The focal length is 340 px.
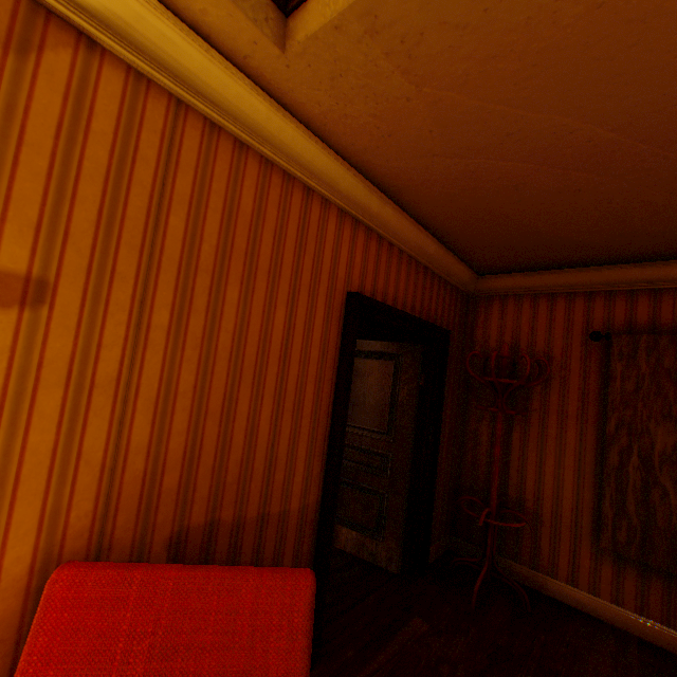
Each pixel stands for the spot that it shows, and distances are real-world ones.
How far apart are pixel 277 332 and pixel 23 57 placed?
4.54ft

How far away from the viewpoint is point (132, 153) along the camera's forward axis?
4.41 ft

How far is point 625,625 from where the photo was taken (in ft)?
9.45

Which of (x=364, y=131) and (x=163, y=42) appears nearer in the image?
(x=163, y=42)

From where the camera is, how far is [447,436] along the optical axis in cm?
382

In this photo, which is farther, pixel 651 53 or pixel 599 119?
pixel 599 119

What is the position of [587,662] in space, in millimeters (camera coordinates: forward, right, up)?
(2471, 1818, -2366)

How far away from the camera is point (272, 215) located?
1869 millimetres

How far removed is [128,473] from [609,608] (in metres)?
4.02

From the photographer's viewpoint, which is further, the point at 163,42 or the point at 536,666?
the point at 536,666

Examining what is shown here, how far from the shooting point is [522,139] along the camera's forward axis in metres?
1.77

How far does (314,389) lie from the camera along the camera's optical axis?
7.13 ft

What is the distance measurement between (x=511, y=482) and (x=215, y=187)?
3851 millimetres

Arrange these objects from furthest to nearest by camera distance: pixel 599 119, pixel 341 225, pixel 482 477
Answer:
pixel 482 477 > pixel 341 225 > pixel 599 119

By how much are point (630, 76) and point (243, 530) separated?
2.71 meters

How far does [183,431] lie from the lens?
5.05 ft

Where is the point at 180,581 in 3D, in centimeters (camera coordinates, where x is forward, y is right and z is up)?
(110, -51, -79)

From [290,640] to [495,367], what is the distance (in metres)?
3.44

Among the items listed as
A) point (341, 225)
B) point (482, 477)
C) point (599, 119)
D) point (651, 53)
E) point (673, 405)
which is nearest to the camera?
point (651, 53)

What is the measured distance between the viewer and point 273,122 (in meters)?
1.75

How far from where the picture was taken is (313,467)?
2.19m

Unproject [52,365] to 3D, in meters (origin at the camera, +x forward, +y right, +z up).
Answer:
(1.18, -1.00, -0.09)

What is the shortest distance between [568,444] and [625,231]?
6.58 ft
